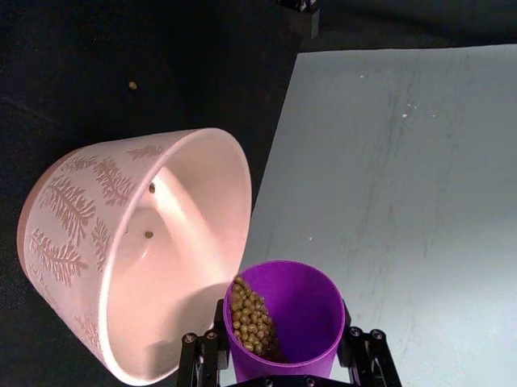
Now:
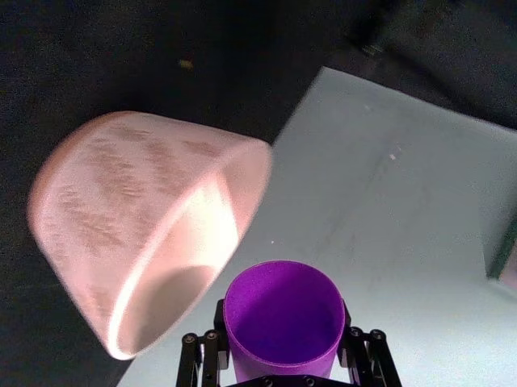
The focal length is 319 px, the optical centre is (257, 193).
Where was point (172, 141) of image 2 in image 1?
[117, 155]
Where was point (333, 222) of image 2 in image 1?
[365, 201]
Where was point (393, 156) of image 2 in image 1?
[404, 114]
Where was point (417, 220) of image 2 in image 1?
[452, 170]
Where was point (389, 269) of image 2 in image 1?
[440, 230]
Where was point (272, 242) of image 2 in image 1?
[310, 239]
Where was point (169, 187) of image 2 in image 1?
[113, 197]
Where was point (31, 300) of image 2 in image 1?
[61, 352]
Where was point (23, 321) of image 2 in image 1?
[61, 374]
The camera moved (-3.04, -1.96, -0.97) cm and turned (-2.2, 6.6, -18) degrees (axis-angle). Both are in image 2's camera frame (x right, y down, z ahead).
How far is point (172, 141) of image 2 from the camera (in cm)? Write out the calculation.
In image 1: (117, 155)
Lens distortion: small
With the camera's turn undone = (117, 155) rotated by (2.2, -6.6, 18) degrees = (92, 90)
Shift in x = 92 - 172 = -80 px
Pixels from centre = 92 - 257 = -165 px
Depth = (focal length * move right - pixels from centre * move ahead) / shift = (319 * (-3.04) - (-165) * (-0.97)) / (-80) = (-969.76 - 160.05) / (-80) = -1129.81 / (-80) = 14.1 cm
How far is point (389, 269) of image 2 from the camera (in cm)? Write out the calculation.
In image 1: (440, 230)
Lens distortion: small
With the camera's turn undone = (440, 230) rotated by (2.2, -6.6, 18) degrees = (377, 262)
Shift in x = 377 - 389 = -12 px
Pixels from centre = 377 - 257 = 120 px
Depth = (focal length * move right - pixels from centre * move ahead) / shift = (319 * (-3.04) - 120 * (-0.97)) / (-12) = (-969.76 - (-116.4)) / (-12) = -853.36 / (-12) = 71.1 cm
